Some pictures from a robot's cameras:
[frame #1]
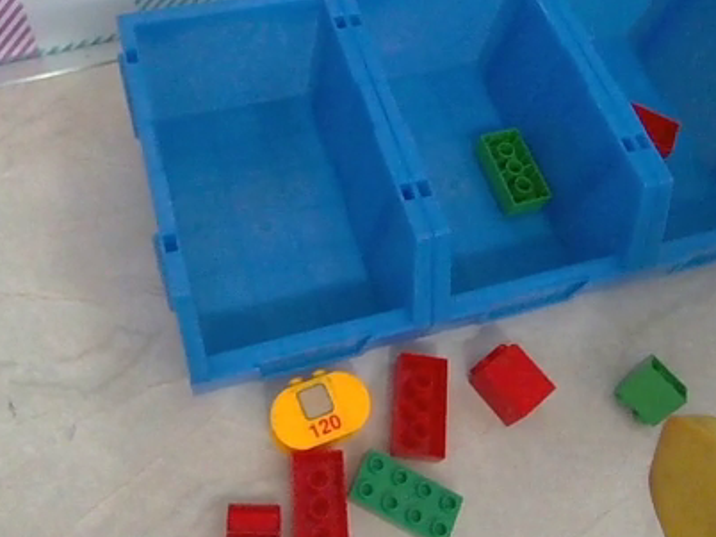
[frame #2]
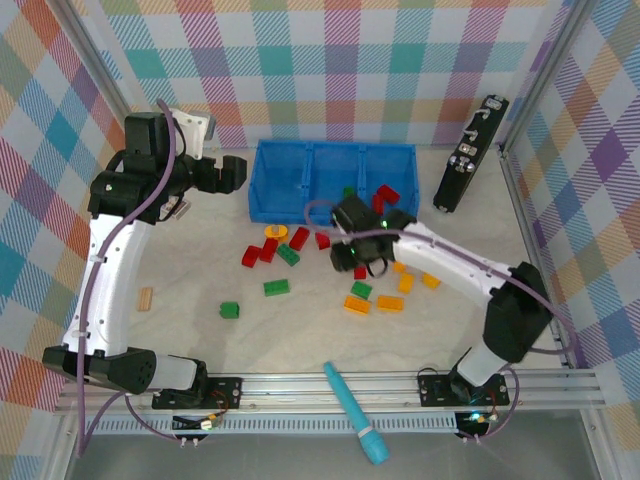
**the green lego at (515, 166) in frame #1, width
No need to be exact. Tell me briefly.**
The green lego at (515, 166) in frame #1 measures 39 mm across.

